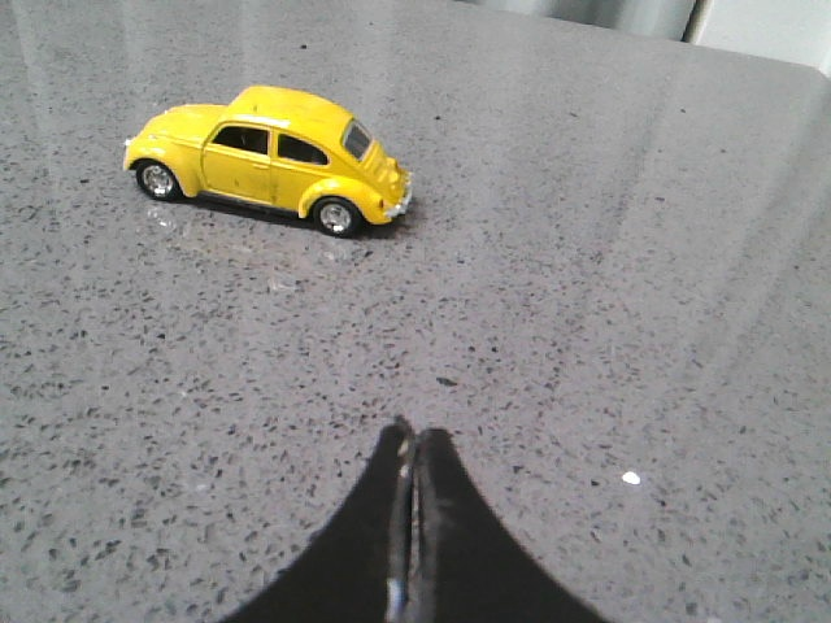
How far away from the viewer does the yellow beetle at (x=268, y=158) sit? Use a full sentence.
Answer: Judging by eye, the yellow beetle at (x=268, y=158) is 23 centimetres from the camera.
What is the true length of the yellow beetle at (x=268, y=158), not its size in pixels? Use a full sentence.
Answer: The actual length of the yellow beetle at (x=268, y=158) is close to 11 centimetres.
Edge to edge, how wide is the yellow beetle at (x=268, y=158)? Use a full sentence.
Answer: The breadth of the yellow beetle at (x=268, y=158) is about 5 centimetres.
